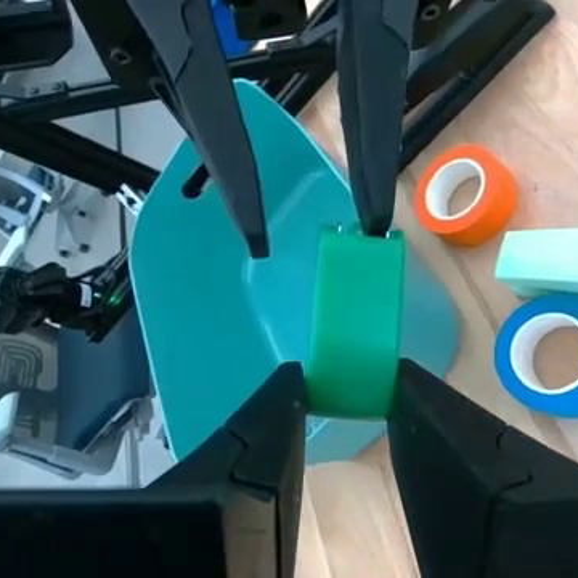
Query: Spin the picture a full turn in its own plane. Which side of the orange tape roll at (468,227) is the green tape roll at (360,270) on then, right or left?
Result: Left
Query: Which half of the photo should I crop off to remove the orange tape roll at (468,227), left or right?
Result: Right
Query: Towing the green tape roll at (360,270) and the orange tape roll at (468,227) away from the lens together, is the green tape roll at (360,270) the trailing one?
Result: Yes
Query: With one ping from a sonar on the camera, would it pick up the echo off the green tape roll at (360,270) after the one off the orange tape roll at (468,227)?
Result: No
